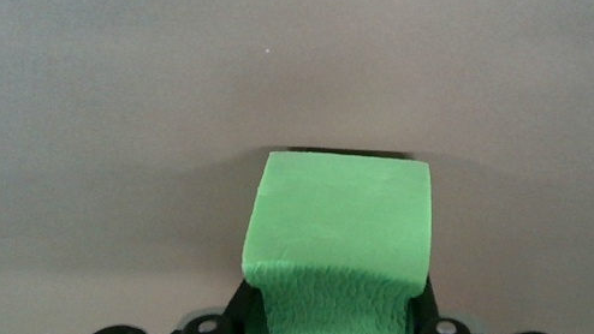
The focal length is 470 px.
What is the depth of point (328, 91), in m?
0.174
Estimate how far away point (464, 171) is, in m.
0.187
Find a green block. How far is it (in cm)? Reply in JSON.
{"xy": [338, 242], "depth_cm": 13.6}
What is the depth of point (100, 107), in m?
0.178
